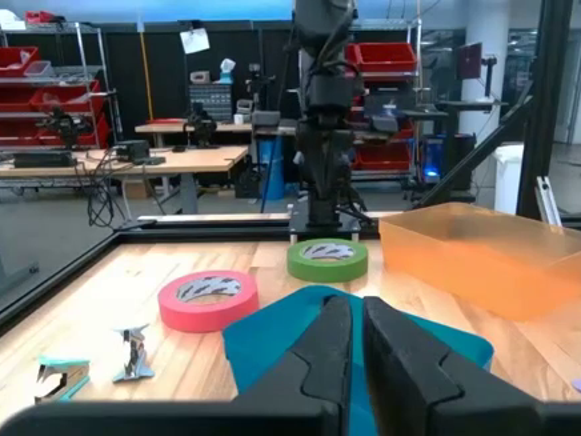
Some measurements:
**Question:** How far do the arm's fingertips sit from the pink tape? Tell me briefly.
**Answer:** Approximately 39.5 centimeters.

